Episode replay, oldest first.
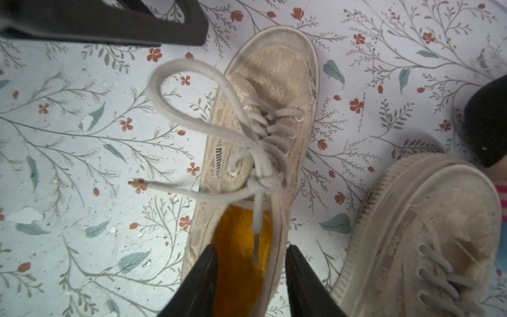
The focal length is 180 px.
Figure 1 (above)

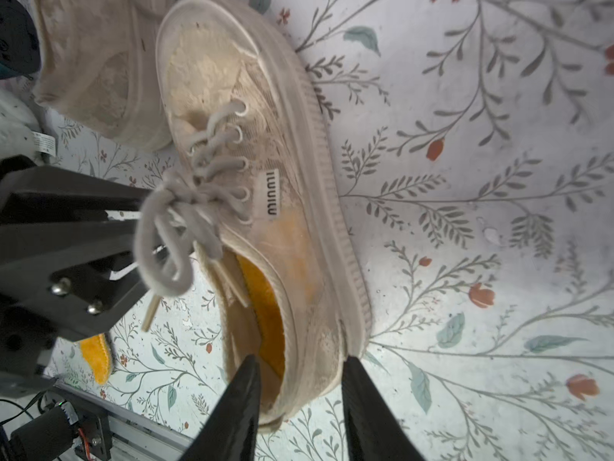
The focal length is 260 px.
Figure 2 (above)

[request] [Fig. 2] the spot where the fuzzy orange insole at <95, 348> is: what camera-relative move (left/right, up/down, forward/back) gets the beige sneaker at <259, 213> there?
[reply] 24.6 centimeters left / 15.4 centimeters down / 20.4 centimeters forward
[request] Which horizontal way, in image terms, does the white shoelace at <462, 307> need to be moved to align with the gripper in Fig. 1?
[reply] Left
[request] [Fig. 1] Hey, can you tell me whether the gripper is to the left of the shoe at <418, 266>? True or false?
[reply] True
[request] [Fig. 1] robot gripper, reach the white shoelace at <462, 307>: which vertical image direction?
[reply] Down
